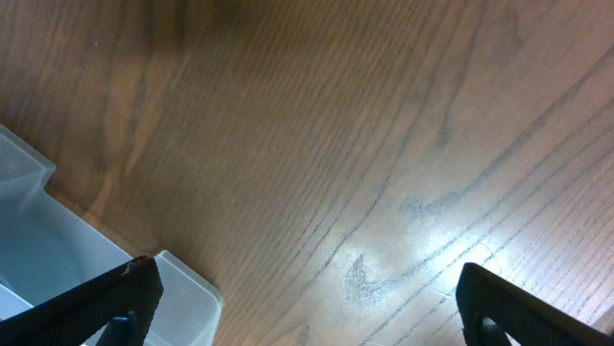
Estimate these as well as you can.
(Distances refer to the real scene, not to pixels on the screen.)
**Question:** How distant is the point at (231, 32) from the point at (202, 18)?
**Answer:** 2.1 centimetres

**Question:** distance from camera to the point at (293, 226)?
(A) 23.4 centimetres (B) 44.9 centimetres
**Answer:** (A)

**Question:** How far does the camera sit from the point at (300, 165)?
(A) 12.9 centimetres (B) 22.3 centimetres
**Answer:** (B)

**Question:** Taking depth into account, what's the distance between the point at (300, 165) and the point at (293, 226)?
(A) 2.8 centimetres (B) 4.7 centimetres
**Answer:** (B)

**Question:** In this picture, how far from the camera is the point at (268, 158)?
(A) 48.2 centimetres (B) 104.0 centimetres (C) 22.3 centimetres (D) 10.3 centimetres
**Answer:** (C)

